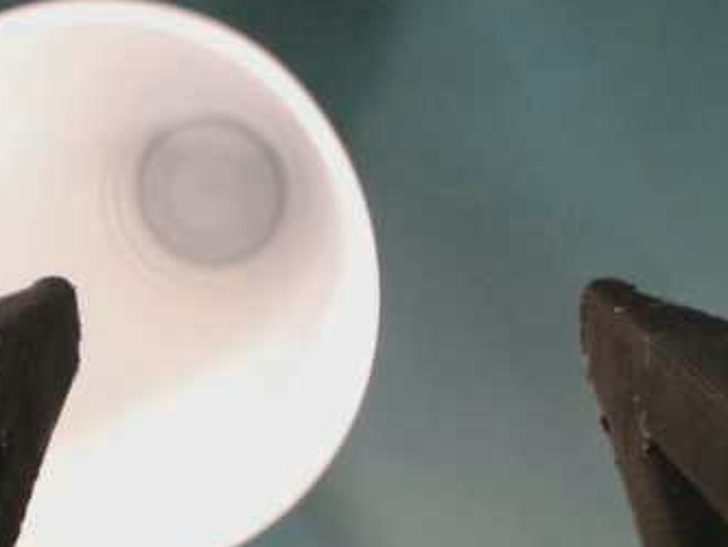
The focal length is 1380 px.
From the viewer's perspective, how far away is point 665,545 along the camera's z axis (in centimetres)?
10.7

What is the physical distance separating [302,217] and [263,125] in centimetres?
1.8

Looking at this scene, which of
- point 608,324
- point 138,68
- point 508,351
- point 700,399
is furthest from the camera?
point 508,351

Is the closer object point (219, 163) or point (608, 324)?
point (608, 324)

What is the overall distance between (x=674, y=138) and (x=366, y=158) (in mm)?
56

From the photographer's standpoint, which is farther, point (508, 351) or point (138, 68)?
point (508, 351)

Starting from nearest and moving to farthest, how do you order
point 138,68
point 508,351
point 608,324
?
point 608,324, point 138,68, point 508,351

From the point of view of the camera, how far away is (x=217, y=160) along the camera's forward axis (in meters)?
0.26

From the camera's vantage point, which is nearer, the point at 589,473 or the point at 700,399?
the point at 700,399

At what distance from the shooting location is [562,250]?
254 millimetres

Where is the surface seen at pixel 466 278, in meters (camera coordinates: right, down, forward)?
(0.019, 0.001, 0.257)

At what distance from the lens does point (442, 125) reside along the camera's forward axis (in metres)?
0.25

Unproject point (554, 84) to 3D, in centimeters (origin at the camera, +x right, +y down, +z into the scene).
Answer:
(3.4, -3.4, 24.8)

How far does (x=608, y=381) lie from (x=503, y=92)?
5.44 inches

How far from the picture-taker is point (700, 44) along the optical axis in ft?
0.80

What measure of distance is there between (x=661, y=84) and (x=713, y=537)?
15.6 centimetres

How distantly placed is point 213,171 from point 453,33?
0.05 meters

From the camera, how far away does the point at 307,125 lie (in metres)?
0.25

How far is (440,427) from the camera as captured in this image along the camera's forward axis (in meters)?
0.26

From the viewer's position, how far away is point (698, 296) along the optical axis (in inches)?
10.00

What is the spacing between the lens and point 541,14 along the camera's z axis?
24.6 cm

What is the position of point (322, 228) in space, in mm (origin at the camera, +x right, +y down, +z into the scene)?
(-8, -8, 251)

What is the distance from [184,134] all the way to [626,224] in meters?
0.08
